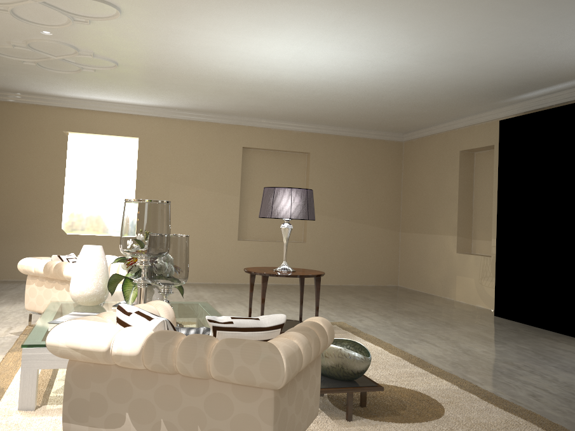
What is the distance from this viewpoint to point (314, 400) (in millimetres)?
2160

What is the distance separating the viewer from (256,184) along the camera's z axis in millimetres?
8216

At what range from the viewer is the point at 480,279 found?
22.5 ft

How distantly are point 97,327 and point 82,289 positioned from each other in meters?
1.86

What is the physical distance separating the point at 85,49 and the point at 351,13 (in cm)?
255

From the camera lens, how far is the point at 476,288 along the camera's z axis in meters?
6.92

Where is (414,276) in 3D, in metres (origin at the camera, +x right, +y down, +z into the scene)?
(1.86, 0.89, 8.32)

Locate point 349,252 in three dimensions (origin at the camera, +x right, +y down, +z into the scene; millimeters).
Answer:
(927, 556, 8510)

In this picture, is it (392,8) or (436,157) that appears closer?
(392,8)

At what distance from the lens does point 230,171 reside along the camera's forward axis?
313 inches

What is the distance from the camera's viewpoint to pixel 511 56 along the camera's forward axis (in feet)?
15.1

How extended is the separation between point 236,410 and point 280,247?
6.45 m

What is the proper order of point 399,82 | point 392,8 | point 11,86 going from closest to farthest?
point 392,8, point 399,82, point 11,86

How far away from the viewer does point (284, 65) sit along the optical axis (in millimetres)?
5189

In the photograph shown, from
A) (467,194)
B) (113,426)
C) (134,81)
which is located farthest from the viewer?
(467,194)

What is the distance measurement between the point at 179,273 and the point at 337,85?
3.47m

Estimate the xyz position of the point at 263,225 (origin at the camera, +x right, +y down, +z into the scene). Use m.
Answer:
(-0.34, 0.15, 8.26)

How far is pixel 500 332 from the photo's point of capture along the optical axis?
5.23m

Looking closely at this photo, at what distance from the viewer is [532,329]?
5443mm

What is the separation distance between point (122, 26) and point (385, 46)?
6.86ft

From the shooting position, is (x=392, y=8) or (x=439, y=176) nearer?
(x=392, y=8)

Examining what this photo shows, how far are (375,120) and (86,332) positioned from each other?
21.0 feet

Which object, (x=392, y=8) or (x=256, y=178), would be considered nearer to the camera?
(x=392, y=8)
